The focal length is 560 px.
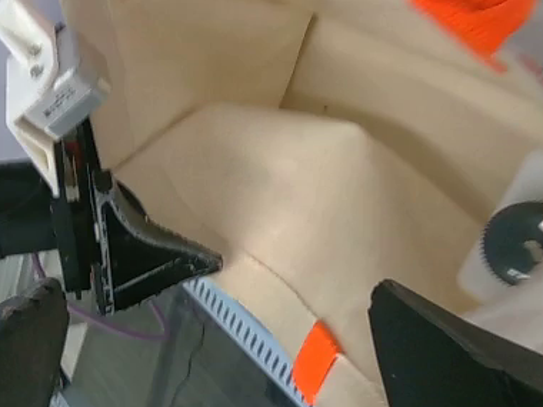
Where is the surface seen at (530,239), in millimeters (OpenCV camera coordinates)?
(100, 14, 224)

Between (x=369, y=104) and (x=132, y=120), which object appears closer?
(x=132, y=120)

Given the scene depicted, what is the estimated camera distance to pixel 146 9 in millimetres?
350

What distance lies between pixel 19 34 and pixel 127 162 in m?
0.113

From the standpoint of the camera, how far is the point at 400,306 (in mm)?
123

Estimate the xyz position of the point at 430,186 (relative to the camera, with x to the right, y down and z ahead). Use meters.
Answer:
(0.119, -0.013, 0.430)

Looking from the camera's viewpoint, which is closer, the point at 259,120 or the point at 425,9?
the point at 425,9

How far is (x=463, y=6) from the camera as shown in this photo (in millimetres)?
164

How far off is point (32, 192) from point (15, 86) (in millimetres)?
63

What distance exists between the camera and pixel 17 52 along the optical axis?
10.20 inches

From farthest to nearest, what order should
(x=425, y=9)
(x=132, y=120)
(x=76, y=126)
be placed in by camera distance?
(x=132, y=120) → (x=76, y=126) → (x=425, y=9)

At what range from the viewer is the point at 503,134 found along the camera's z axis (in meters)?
0.398

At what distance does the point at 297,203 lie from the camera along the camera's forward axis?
0.362 metres

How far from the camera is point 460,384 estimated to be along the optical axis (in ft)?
0.307

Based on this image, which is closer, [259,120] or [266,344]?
[259,120]

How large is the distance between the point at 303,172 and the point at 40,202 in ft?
0.539

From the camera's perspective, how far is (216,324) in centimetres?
62.2

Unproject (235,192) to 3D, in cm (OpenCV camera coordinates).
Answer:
(-2.5, -0.8, 37.7)

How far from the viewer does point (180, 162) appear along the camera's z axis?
0.377 metres

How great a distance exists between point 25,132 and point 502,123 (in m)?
0.311

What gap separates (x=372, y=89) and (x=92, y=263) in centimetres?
27.0

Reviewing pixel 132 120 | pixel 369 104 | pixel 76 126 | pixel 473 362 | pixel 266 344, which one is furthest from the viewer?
pixel 266 344

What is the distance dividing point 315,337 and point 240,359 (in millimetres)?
342
